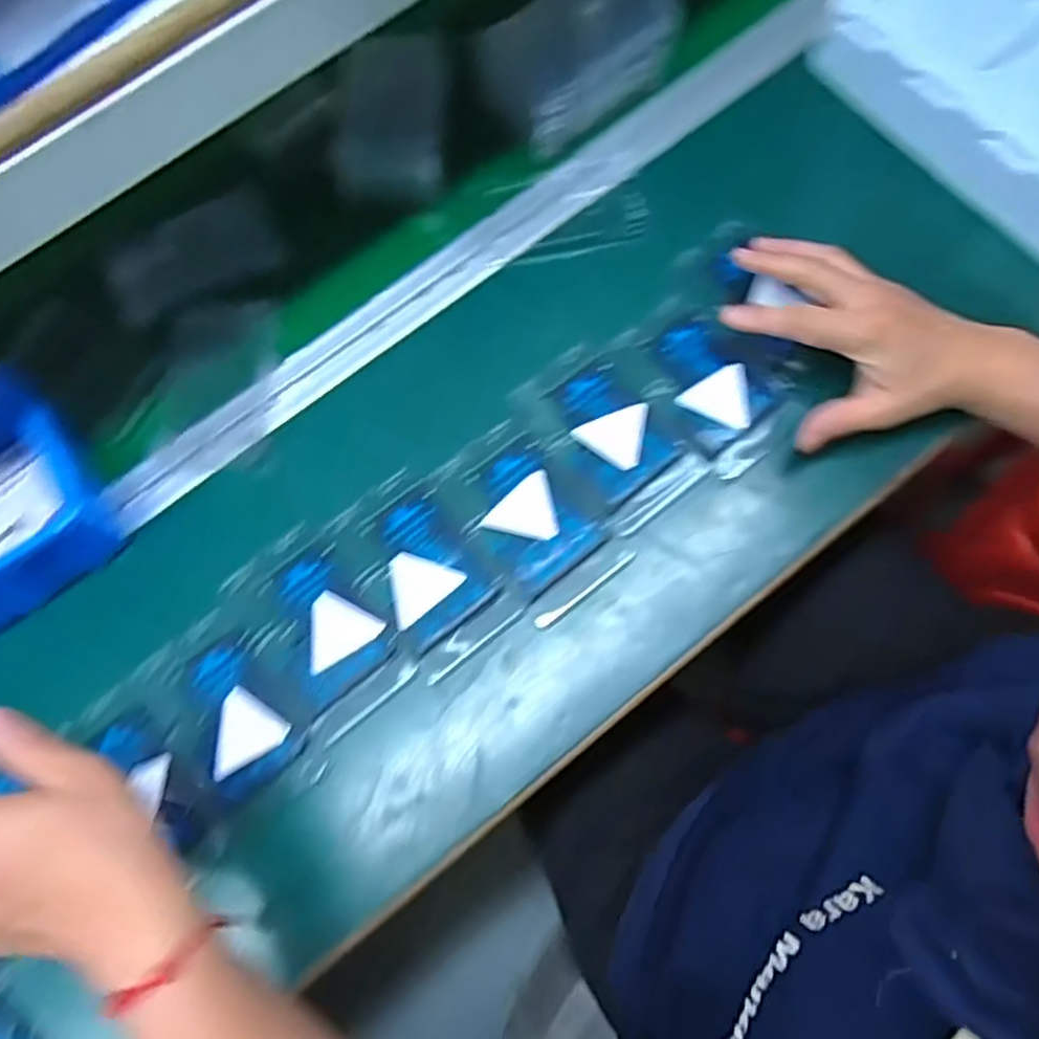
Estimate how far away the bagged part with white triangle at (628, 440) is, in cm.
47.1
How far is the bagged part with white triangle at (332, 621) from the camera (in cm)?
44.7
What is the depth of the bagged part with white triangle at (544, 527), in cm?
46.0
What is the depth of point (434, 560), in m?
0.449
